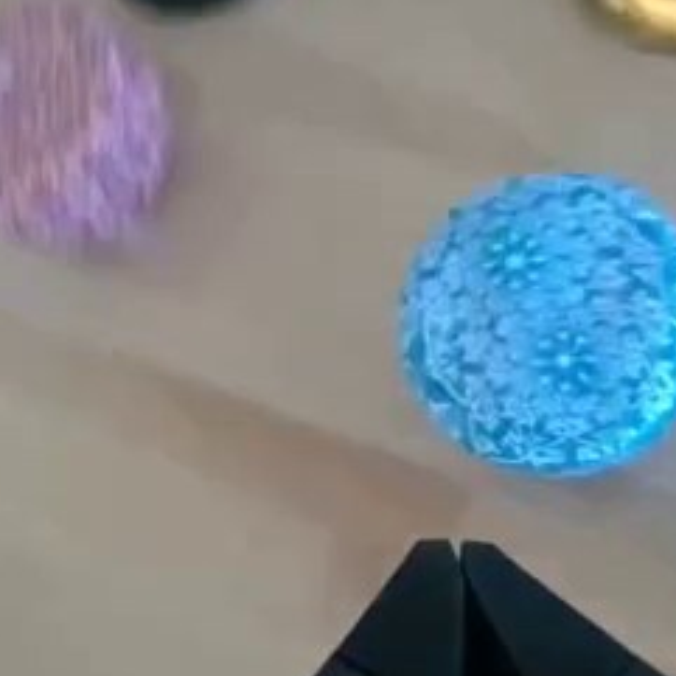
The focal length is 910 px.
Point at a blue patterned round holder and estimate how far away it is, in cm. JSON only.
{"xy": [553, 304], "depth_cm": 18.5}
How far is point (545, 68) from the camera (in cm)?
23.3
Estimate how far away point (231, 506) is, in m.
0.407
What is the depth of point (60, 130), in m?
0.232
